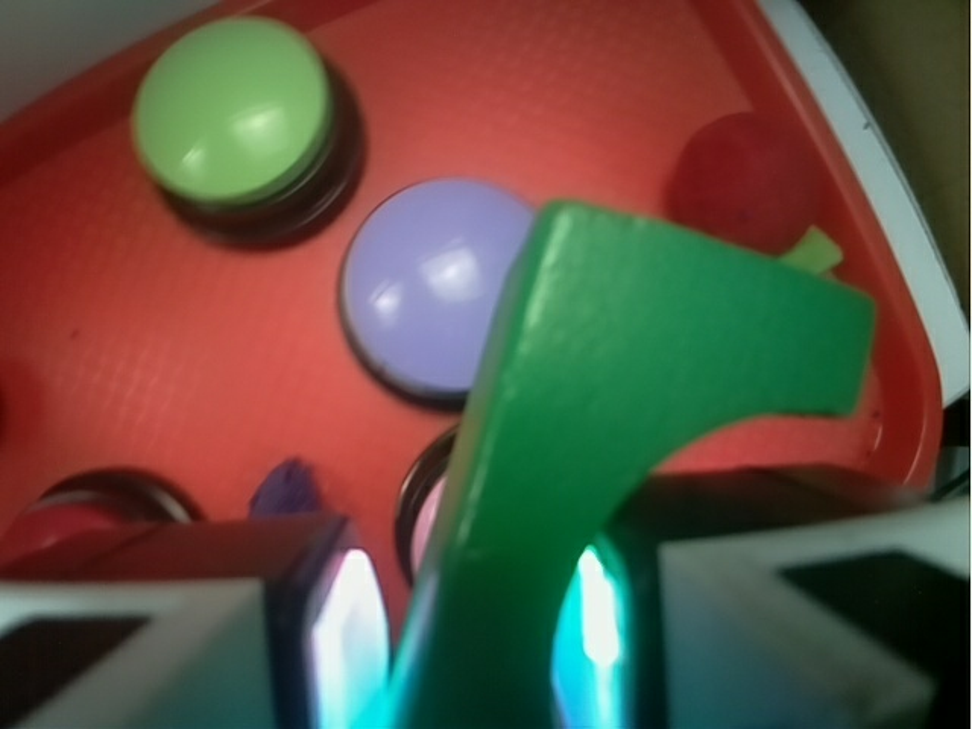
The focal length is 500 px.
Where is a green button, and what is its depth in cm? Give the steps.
Pixel: (234, 107)
Edge pixels: (135, 110), (331, 110)
Size in pixels = 331 - 135 = 196 px
Actual size: about 7.0 cm
Depth = focal length * actual size / size in pixels = 500 * 7.0 / 196 = 17.9 cm
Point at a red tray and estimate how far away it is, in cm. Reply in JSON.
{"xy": [167, 353], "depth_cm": 19.3}
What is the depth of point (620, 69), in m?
0.20
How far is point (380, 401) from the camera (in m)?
0.19
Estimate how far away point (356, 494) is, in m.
0.19
